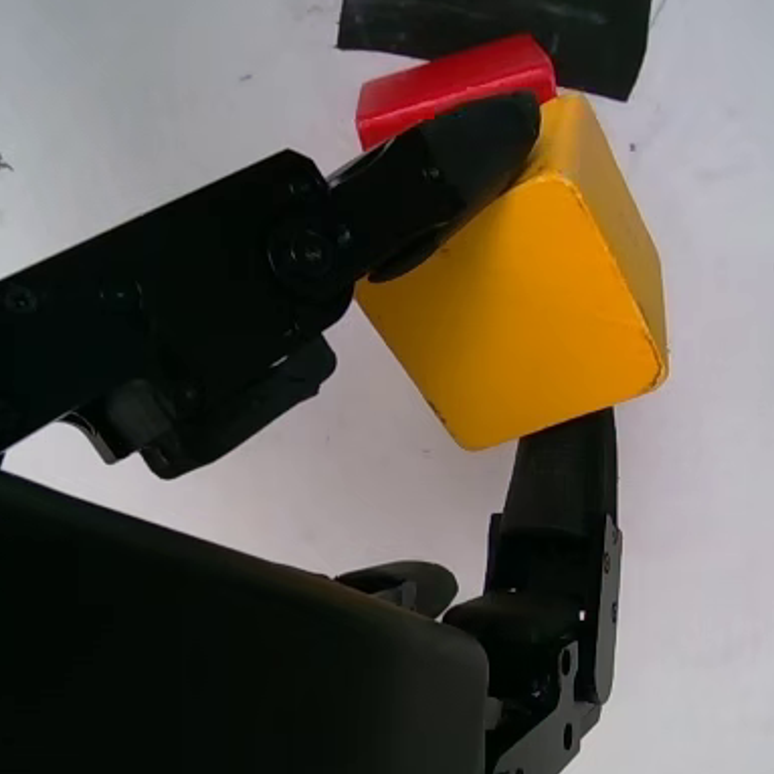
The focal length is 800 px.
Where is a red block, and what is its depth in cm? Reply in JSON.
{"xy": [399, 100], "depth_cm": 19.8}
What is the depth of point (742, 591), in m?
0.35
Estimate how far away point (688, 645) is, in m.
0.37
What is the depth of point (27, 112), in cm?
23.6
